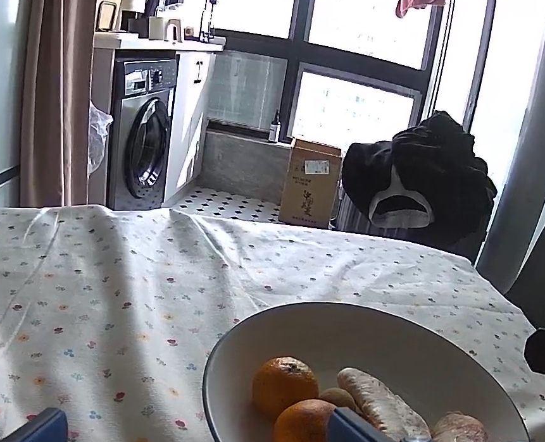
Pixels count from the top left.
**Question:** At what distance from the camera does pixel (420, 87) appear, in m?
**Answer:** around 2.708 meters

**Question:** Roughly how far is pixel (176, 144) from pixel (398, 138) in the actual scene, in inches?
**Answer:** around 52.4 inches

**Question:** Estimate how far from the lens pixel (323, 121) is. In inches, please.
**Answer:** around 116.0 inches

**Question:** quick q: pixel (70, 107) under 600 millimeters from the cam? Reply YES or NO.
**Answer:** NO

